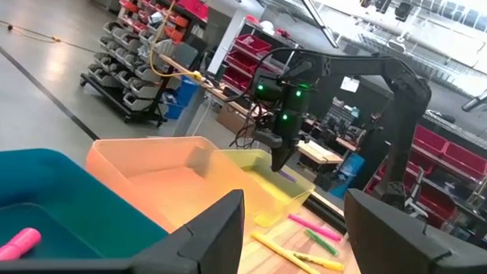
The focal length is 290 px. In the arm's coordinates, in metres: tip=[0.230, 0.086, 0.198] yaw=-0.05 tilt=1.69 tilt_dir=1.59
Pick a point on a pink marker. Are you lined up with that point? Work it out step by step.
Pink marker: pixel (27, 239)
Spot straight below the gripper: below the picture
Offset right in the picture ≈ -0.153 m
Offset up in the picture ≈ 0.134 m
Picture right, in the arm's axes = (cos(yaw), sin(yaw)) = (cos(-0.05), sin(-0.05)) = (0.999, -0.050)
Picture up, in the arm's axes = (-sin(yaw), cos(yaw)) = (0.050, 0.999)
Move = offset right * picture right + offset up * picture up = -0.153 * (0.999, -0.050) + 0.134 * (0.050, 0.999) = (-0.146, 0.142) m
Target = tip + move = (0.230, 0.086) + (-0.146, 0.142) = (0.084, 0.228) m
Distance to move = sqrt((-0.146)^2 + 0.142^2) = 0.204 m
Lined up (within 0.02 m)? 0.204 >= 0.02, so no
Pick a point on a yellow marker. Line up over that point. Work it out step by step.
Yellow marker: pixel (261, 237)
Spot straight below the gripper: below the picture
Offset right in the picture ≈ 0.082 m
Offset up in the picture ≈ 0.360 m
Picture right, in the arm's axes = (cos(yaw), sin(yaw)) = (cos(-0.05), sin(-0.05)) = (0.999, -0.050)
Picture up, in the arm's axes = (-sin(yaw), cos(yaw)) = (0.050, 0.999)
Move = offset right * picture right + offset up * picture up = 0.082 * (0.999, -0.050) + 0.360 * (0.050, 0.999) = (0.100, 0.356) m
Target = tip + move = (0.230, 0.086) + (0.100, 0.356) = (0.330, 0.442) m
Distance to move = sqrt(0.100^2 + 0.356^2) = 0.370 m
Already lined up (within 0.02 m)? 0.370 >= 0.02, so no
